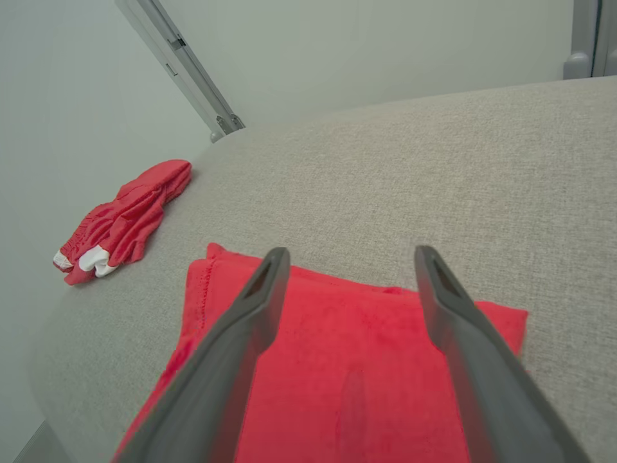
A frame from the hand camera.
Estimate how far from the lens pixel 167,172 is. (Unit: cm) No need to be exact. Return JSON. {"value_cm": 49}
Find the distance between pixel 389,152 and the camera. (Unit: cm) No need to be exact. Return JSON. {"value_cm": 32}
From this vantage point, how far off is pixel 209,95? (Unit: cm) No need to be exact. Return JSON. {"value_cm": 105}
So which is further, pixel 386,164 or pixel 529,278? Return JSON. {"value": "pixel 386,164"}
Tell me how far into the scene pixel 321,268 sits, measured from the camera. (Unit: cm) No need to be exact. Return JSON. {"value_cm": 25}
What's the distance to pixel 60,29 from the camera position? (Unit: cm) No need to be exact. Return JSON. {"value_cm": 73}
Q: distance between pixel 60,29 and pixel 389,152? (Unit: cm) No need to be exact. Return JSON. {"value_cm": 85}
